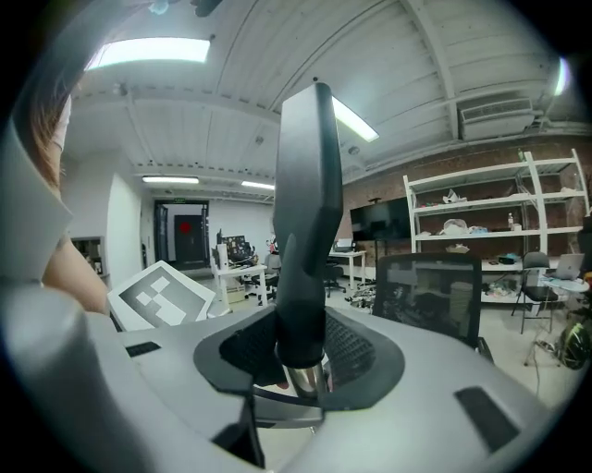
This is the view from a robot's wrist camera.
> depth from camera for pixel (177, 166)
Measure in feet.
approximately 8.3ft
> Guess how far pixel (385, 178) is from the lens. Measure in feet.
approximately 9.3ft
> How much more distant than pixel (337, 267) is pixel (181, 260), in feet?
approximately 5.8ft
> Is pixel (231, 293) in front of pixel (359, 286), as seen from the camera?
yes
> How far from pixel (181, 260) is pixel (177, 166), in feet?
approximately 12.0ft
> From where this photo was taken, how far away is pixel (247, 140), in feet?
approximately 7.5ft
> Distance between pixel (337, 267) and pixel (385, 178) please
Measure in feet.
approximately 7.7ft
